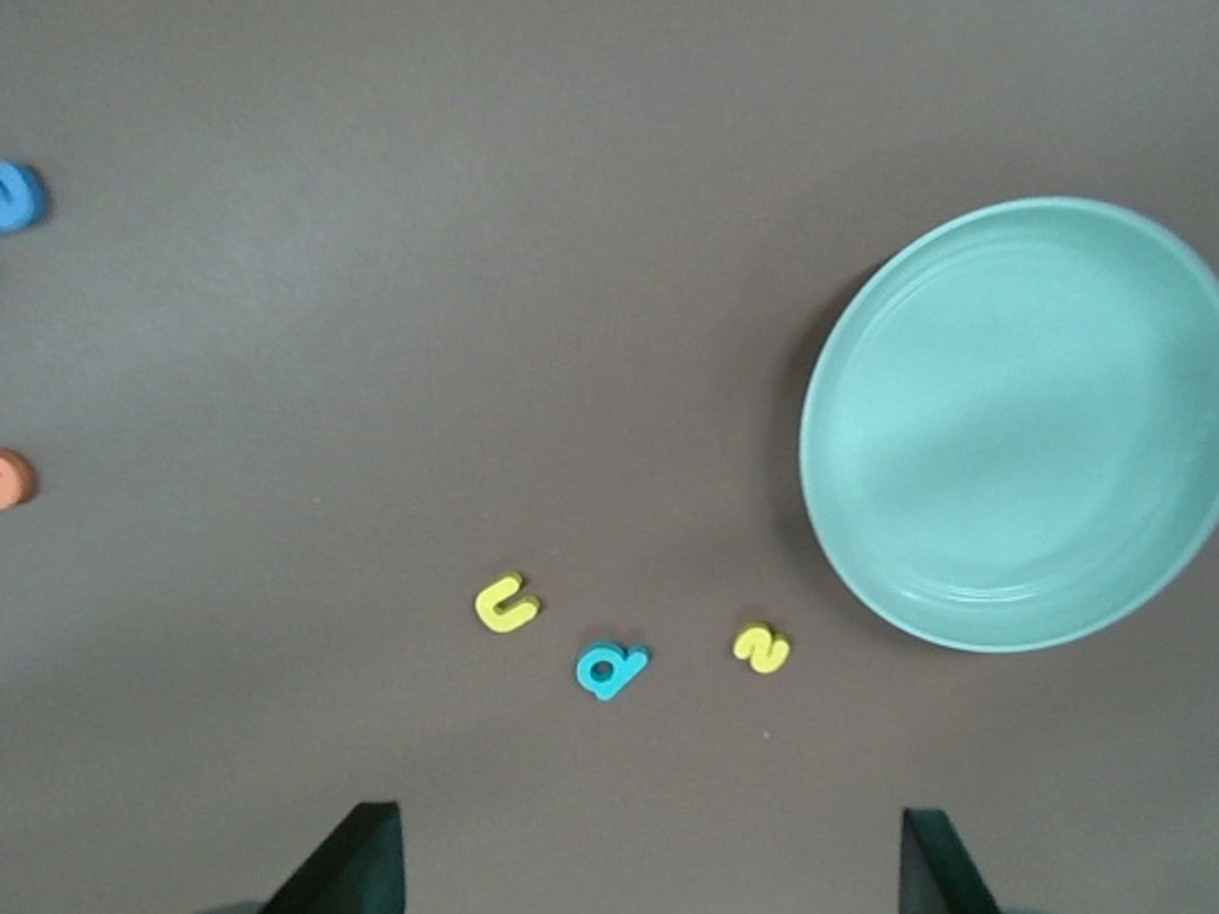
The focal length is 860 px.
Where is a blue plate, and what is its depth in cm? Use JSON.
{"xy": [1029, 407], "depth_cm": 38.7}
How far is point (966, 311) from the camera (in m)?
0.37
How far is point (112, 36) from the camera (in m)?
0.32
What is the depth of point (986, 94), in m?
0.35
